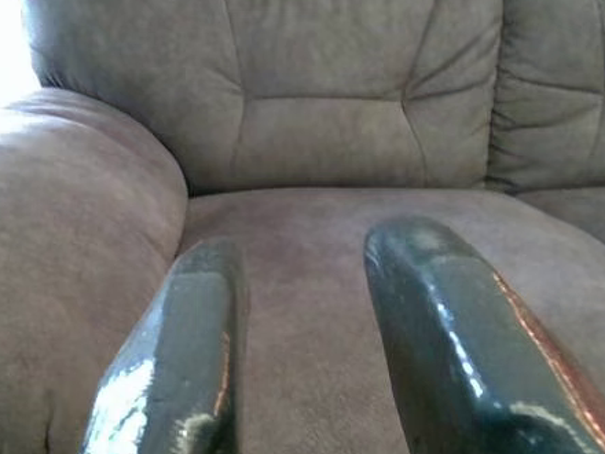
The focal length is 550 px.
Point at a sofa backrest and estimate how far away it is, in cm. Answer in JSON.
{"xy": [286, 59], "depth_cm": 75.2}
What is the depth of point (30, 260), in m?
0.344
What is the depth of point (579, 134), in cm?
81.6
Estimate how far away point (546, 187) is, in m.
0.831
